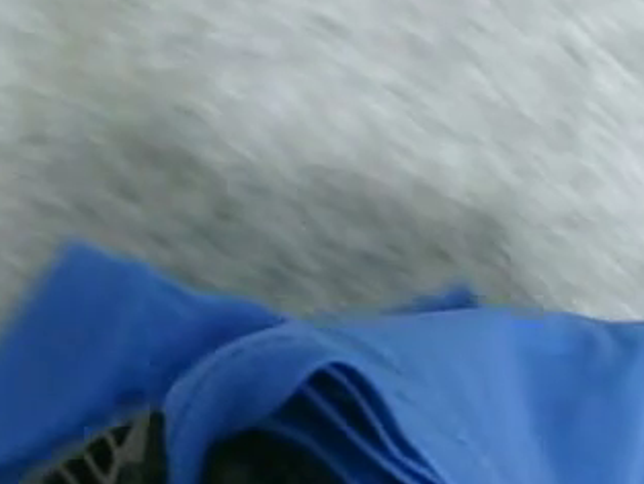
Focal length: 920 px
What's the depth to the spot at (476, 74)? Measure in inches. 11.4
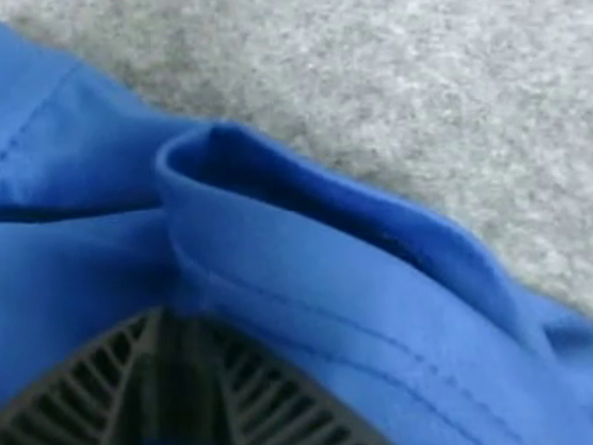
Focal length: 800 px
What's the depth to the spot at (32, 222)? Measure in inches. 5.7
